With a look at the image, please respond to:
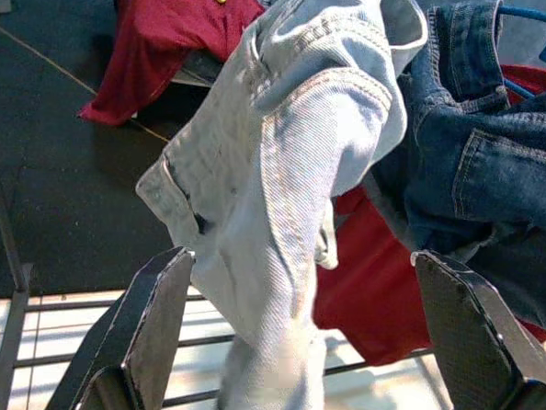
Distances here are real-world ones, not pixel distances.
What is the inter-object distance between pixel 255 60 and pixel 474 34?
0.199 m

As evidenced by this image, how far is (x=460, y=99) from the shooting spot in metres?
0.318

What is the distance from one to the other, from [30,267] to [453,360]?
0.863m

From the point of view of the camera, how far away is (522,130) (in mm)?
285

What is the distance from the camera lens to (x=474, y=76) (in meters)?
0.306

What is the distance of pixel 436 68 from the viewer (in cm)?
31.2

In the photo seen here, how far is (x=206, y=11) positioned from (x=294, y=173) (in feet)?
3.658

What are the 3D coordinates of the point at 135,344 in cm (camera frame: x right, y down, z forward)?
(-2.6, 2.7, 7.1)

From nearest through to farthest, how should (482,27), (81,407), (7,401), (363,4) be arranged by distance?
1. (81,407)
2. (363,4)
3. (482,27)
4. (7,401)

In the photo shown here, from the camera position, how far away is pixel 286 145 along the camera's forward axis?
137mm

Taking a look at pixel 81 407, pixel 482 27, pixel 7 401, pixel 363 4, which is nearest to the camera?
pixel 81 407

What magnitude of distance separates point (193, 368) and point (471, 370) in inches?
29.85

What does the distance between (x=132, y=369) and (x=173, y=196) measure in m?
0.256

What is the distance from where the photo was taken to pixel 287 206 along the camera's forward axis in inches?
5.19

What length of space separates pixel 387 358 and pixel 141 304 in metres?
0.741

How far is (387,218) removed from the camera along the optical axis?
39.6cm

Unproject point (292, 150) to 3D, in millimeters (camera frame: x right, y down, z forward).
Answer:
(7, -20, 137)

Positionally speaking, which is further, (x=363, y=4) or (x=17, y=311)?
(x=17, y=311)

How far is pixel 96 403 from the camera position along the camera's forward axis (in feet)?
0.211

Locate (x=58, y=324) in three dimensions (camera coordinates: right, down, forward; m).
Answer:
(-0.417, 0.231, 0.720)

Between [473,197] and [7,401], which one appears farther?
[7,401]

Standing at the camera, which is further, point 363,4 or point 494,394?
point 363,4

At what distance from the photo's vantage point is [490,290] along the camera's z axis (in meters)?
0.083
